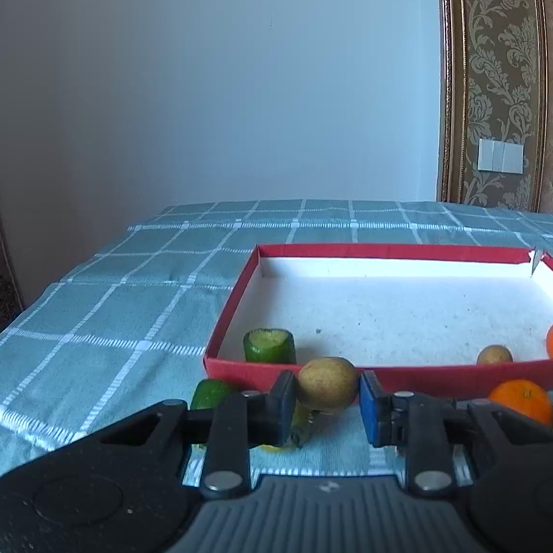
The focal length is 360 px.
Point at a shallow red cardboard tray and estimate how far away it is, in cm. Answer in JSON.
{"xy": [460, 380], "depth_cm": 19.3}
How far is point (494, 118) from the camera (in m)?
0.826
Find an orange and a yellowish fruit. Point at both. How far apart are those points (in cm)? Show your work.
Orange: at (522, 395), depth ≈ 16.7 cm
Yellowish fruit: at (327, 382), depth ≈ 13.2 cm
Difference in the image plane ≈ 10.7 cm
Depth difference = 16.7 − 13.2 = 3.5 cm
Total distance = √(difference in the image plane² + depth difference²) = √(10.7² + 3.5²) = 11.3 cm
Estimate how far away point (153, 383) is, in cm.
22.1
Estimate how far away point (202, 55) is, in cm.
67.0
